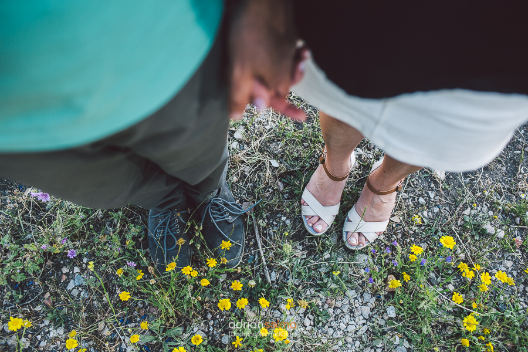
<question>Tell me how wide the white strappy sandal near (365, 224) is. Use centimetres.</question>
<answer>9.0 centimetres.</answer>
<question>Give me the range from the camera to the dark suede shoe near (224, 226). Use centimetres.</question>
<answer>80.6 centimetres.</answer>
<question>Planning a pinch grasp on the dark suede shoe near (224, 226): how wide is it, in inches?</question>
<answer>3.6 inches.</answer>
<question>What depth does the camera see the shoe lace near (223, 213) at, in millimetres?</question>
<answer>804 millimetres.</answer>
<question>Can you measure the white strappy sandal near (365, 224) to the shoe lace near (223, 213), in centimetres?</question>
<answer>31.9 centimetres.</answer>
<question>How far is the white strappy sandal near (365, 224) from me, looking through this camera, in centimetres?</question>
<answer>81.8 centimetres.</answer>
